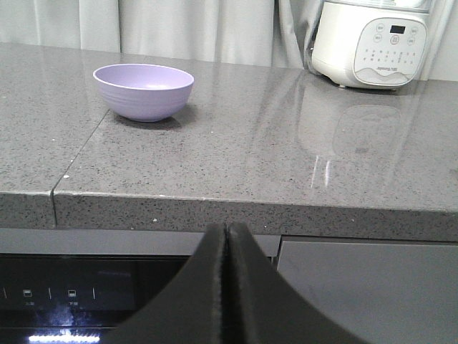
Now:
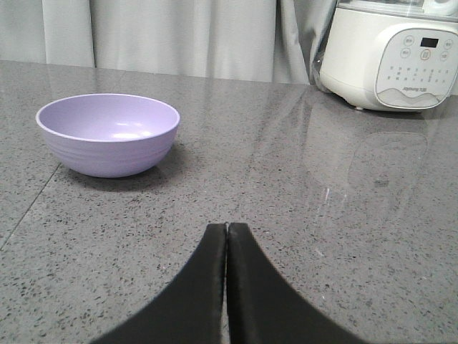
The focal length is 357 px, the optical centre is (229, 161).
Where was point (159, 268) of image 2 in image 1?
[181, 166]
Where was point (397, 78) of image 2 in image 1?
[371, 59]
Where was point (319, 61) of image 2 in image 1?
[312, 49]
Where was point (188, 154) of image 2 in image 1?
[199, 111]
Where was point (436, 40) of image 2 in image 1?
[404, 27]
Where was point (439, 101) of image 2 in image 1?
[408, 79]
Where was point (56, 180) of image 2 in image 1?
[106, 121]
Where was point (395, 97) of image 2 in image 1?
[370, 75]
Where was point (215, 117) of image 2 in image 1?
[221, 89]
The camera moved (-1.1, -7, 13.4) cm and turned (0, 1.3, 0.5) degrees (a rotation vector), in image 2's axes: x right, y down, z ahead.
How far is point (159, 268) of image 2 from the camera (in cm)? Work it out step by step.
Match in image 1: (181, 166)
Lens distortion: small
Corrected for the turn = (181, 166) rotated by (0, -1.3, -0.5) degrees = (173, 166)
Parallax in y = 166 - 268 = -102 px
Pixels from centre = 166 - 161 = 5 px
Depth = (focal length * move down - pixels from centre * move ahead) / parallax = (357 * (-7) - 5 * 13.4) / (-102) = (-2499 - 67) / (-102) = -2566 / (-102) = 25.2 cm
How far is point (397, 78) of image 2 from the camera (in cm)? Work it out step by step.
Match in image 1: (371, 59)
Lens distortion: small
Corrected for the turn = (371, 59) rotated by (0, -1.3, -0.5) degrees = (361, 59)
Parallax in x = 361 - 397 = -36 px
Pixels from centre = 361 - 229 = 132 px
Depth = (focal length * move right - pixels from centre * move ahead) / parallax = (357 * (-1.1) - 132 * 13.4) / (-36) = (-392.7 - 1768.8) / (-36) = -2161.5 / (-36) = 60.0 cm
